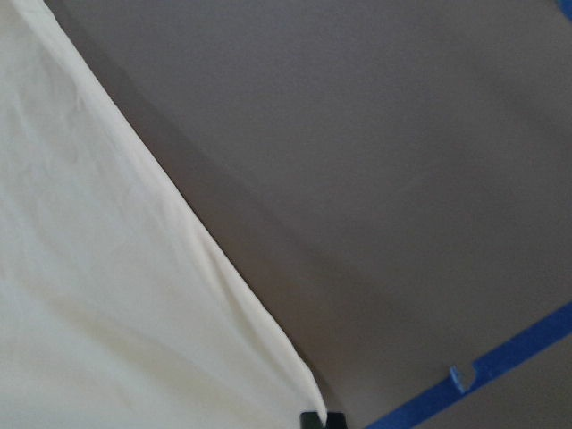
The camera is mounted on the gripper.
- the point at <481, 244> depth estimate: 6.9 in.
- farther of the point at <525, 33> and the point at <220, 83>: The point at <220, 83>.
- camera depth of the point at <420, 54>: 7.2 in.
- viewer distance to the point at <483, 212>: 6.9 in.
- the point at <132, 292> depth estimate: 8.5 in.
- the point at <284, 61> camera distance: 7.9 in.
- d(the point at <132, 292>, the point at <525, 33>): 8.6 in.
